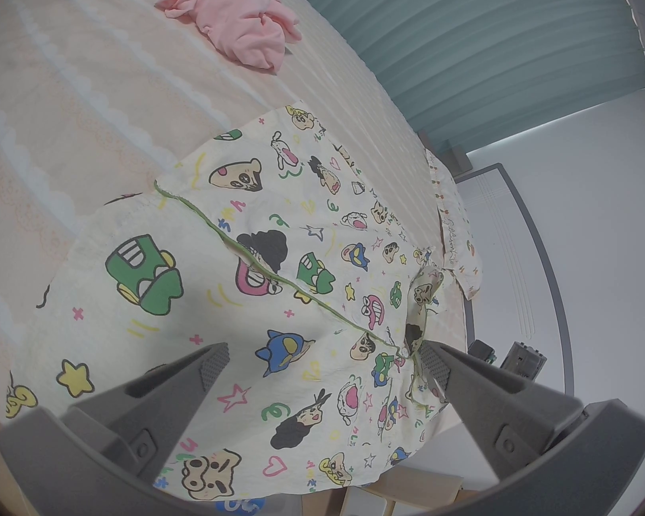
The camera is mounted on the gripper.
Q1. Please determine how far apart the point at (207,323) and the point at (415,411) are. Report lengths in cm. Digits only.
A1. 36.2

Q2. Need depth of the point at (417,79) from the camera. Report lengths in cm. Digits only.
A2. 99.8

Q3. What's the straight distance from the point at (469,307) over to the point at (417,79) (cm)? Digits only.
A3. 143.1

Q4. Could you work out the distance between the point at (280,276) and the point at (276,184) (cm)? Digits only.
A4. 9.3

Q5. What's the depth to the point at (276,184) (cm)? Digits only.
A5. 19.8

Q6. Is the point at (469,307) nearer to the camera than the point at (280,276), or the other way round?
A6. point at (280,276)

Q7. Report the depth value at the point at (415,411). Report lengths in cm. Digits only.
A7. 28.8

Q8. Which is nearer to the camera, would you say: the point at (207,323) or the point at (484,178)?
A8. point at (207,323)

